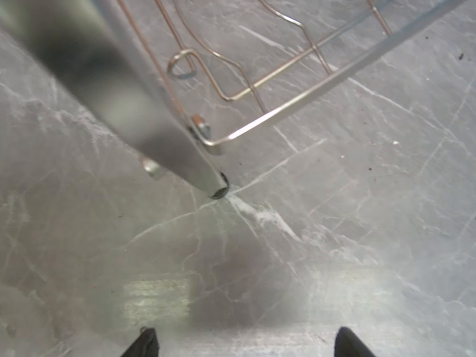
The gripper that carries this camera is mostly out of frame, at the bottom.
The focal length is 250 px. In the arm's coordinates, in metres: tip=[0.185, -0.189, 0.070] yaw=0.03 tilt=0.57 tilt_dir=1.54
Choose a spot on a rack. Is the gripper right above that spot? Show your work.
Rack: pixel (399, 27)
Spot straight below the gripper: (241, 298)
Offset right in the image ≈ 0.107 m
Offset up in the image ≈ 0.166 m
Image right, in the arm's axes = (cos(yaw), sin(yaw)) = (cos(0.03), sin(0.03)) = (1.000, 0.030)
Image up, in the arm's axes = (-sin(yaw), cos(yaw)) = (-0.030, 1.000)
Move = offset right × image right + offset up × image up = 0.107 × (1.000, 0.030) + 0.166 × (-0.030, 1.000) = (0.102, 0.169) m
Goal = tip + move = (0.185, -0.189) + (0.102, 0.169) = (0.287, -0.020) m
Distance to move = √(0.102² + 0.169²) = 0.197 m
Lined up (within 0.02 m)? 0.197 ≥ 0.02, so no
